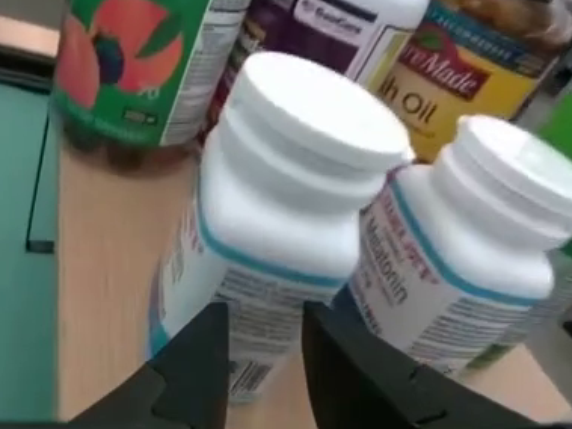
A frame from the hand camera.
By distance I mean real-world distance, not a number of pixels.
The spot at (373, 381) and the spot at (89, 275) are 10.6 centimeters apart.
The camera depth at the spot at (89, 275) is 14.6 centimeters.
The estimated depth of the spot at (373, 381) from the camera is 7.0 centimeters.
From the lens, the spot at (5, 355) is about 25.6 centimeters away.
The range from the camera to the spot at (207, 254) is 10.2 centimeters.
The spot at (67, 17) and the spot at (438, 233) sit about 14.1 centimeters from each other.
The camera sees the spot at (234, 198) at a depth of 10.0 centimeters.
